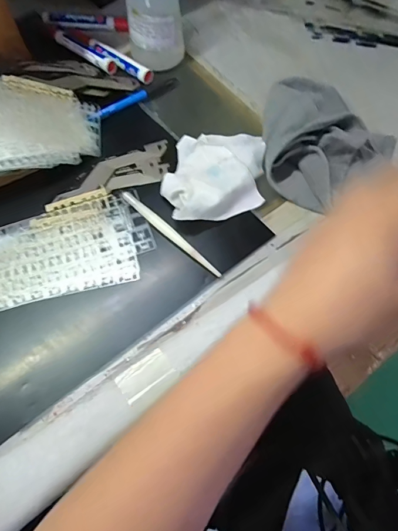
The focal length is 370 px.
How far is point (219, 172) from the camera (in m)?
0.370
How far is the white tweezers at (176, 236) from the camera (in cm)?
35.8
